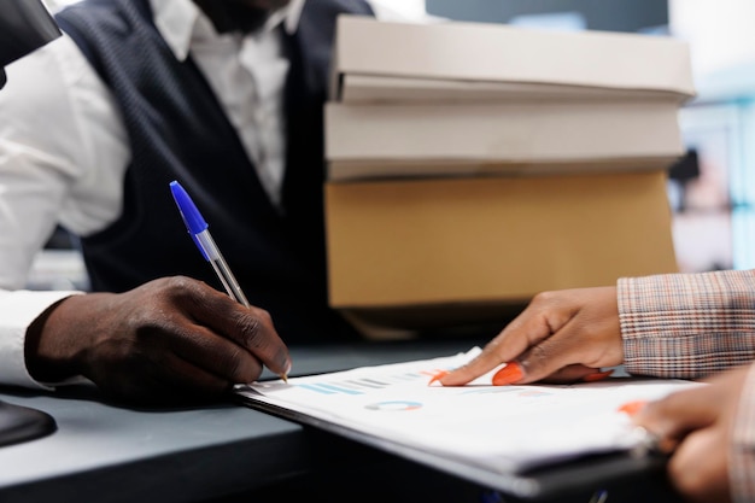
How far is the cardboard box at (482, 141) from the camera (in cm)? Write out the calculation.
Opposite edges: (326, 141), (681, 141)
Real span: about 39.0 cm
Span in the image = 681 - 326 = 355 px
Focal length: about 670 px
Depth = focal length * real span / span in the image = 670 * 39.0 / 355 = 73.6 cm
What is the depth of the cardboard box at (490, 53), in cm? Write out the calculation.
Opposite edges: (334, 58), (689, 58)
Real span: about 37.9 cm
Span in the image = 689 - 334 = 355 px
Depth = focal length * real span / span in the image = 670 * 37.9 / 355 = 71.5 cm
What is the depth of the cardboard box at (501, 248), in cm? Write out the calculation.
Opposite edges: (327, 255), (673, 244)
Real span: about 39.5 cm
Span in the image = sqrt((673 - 327)^2 + (255 - 244)^2) = 346 px
Depth = focal length * real span / span in the image = 670 * 39.5 / 346 = 76.5 cm
